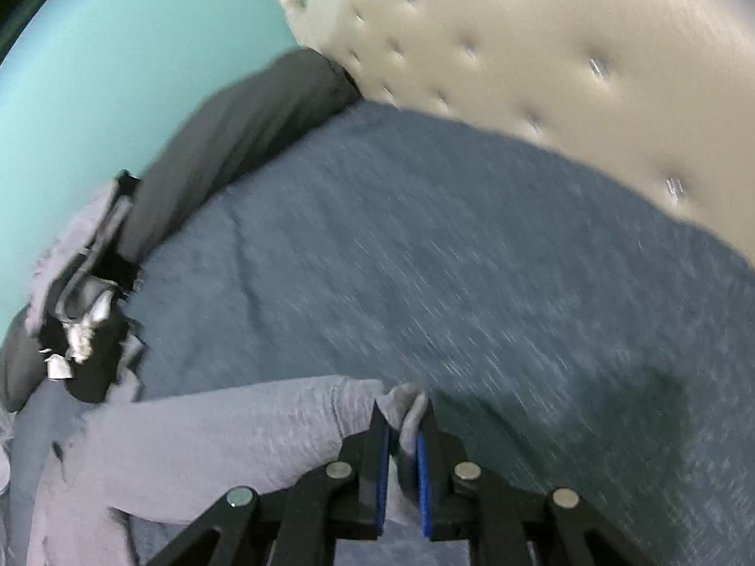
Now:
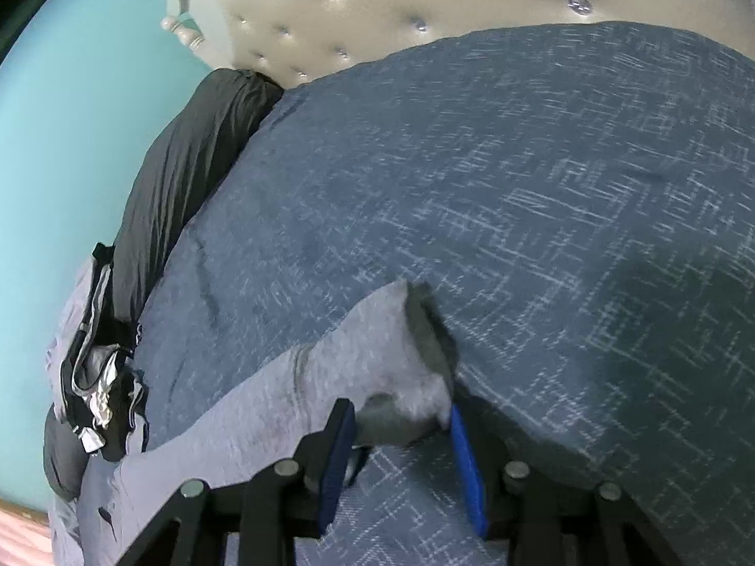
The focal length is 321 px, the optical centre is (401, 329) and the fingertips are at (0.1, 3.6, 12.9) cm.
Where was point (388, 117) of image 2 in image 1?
[485, 208]
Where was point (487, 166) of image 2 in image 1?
[566, 320]
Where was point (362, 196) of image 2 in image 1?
[455, 287]
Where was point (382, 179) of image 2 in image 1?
[476, 280]
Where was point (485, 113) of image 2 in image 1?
[574, 265]
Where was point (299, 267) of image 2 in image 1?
[378, 322]
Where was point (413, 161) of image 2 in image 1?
[507, 278]
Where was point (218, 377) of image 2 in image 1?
[257, 383]
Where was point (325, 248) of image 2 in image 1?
[410, 318]
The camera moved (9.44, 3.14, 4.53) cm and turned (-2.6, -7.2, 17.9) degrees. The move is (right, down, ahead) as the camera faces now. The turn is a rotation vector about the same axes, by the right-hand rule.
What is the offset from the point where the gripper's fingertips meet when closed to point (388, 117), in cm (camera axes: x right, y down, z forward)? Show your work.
Match in image 1: (485, 208)
Lens distortion: too large to triangulate
Depth ≈ 25.2 cm
Right of the camera ≈ -1.2 cm
Down from the camera ≈ -19.8 cm
From the fingertips = (right, down, depth) − fingertips = (-1.2, -19.8, 25.2) − (0.1, 3.6, 12.9) = (-1.3, -23.4, 12.3) cm
Between the fingers? no
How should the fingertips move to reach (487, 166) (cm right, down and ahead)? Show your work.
Match in image 1: (566, 320)
Lens distortion: too large to triangulate
Depth ≈ 15.5 cm
Right of the camera ≈ 4.7 cm
Down from the camera ≈ -8.9 cm
From the fingertips = (right, down, depth) − fingertips = (4.7, -8.9, 15.5) − (0.1, 3.6, 12.9) = (4.6, -12.5, 2.6) cm
Between the fingers? no
